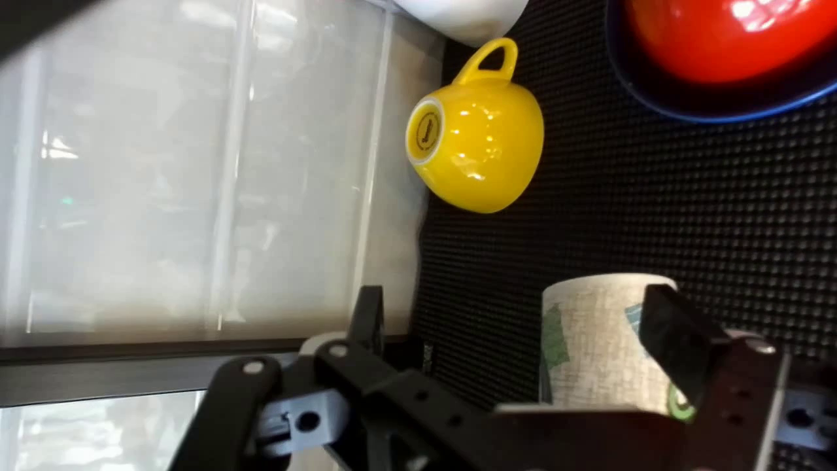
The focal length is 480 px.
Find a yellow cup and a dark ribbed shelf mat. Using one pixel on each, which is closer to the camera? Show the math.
Yellow cup: at (487, 144), depth ≈ 29.5 cm
Dark ribbed shelf mat: at (654, 197), depth ≈ 24.1 cm
Depths: 24.1 < 29.5
Answer: dark ribbed shelf mat
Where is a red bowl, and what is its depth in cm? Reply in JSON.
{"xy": [726, 39], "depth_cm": 18.2}
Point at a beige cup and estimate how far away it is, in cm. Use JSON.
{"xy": [601, 341], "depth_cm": 19.4}
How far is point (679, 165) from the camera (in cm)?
23.3
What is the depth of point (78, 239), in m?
0.275
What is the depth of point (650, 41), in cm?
20.7
